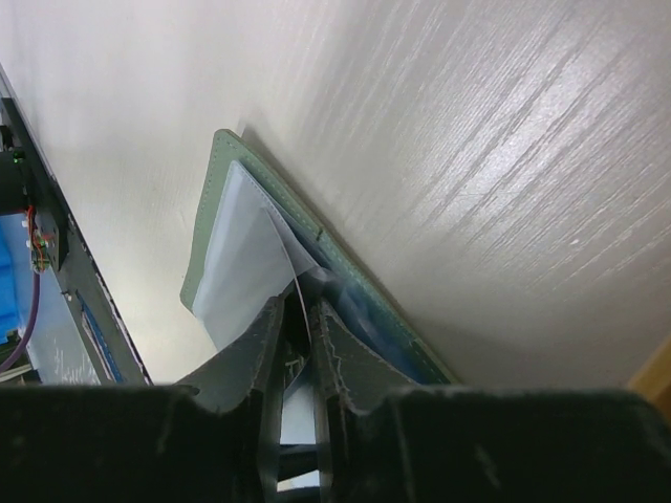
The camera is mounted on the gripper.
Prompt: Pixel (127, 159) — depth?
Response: around 25.4 centimeters

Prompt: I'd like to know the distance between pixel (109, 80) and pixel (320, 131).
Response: around 17.8 centimeters

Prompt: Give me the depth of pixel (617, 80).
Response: around 8.3 centimeters

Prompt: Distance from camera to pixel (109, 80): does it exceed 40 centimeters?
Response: no

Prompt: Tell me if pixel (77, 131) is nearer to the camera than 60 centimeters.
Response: yes

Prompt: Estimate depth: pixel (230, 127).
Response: around 17.2 centimeters

